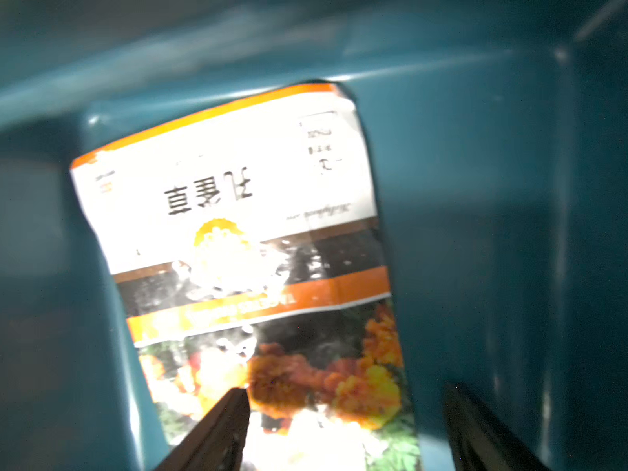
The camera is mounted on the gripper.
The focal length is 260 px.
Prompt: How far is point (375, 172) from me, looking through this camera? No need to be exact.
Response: approx. 91 millimetres

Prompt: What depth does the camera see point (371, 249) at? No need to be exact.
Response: approx. 91 millimetres

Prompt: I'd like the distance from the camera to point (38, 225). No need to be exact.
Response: approx. 100 millimetres

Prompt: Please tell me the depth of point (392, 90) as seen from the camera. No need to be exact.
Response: approx. 87 millimetres

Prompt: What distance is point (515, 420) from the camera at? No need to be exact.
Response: approx. 87 millimetres

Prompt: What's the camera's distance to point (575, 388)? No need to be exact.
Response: approx. 80 millimetres

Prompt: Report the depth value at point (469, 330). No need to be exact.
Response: approx. 89 millimetres

